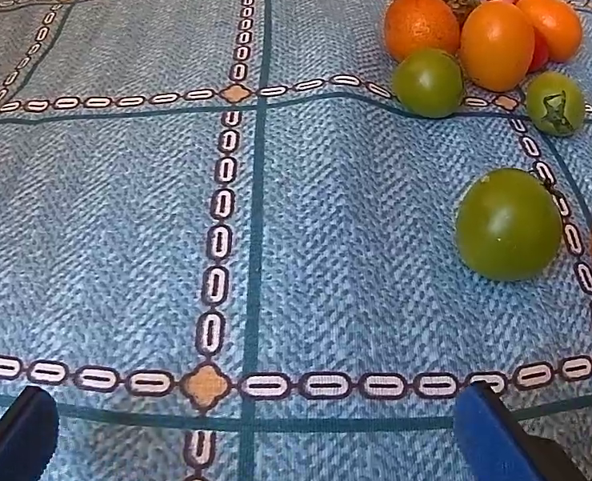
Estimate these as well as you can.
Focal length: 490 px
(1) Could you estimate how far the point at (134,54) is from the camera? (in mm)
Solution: Approx. 232 millimeters.
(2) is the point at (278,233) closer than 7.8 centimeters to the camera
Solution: No.
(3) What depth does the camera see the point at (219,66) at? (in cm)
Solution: Approx. 21.8 centimeters.
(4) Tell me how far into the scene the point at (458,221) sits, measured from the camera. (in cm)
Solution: Approx. 14.6 centimeters.
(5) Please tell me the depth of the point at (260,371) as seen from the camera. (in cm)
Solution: Approx. 13.0 centimeters.
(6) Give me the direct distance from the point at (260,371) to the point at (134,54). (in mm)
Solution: Approx. 182 millimeters.
